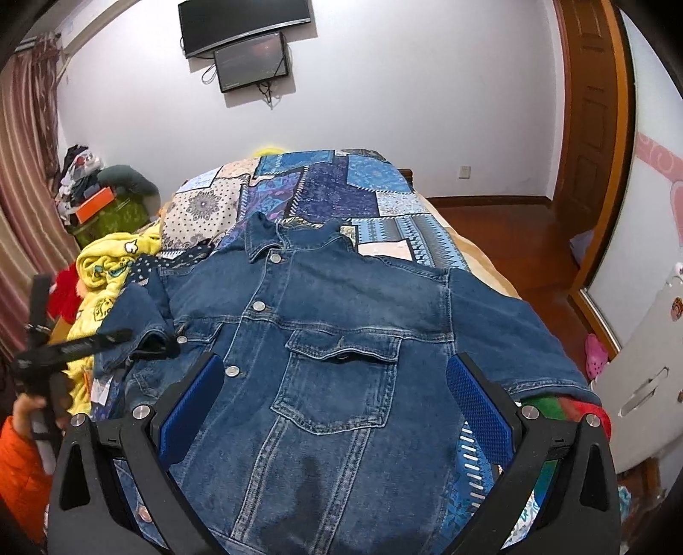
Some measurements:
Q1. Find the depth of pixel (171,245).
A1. About 62.6 cm

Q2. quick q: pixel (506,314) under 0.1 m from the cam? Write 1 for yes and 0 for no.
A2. 0

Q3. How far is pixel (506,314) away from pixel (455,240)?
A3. About 20.0 cm

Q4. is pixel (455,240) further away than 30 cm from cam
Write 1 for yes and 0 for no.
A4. 1

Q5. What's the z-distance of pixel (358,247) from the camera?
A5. About 47.6 cm

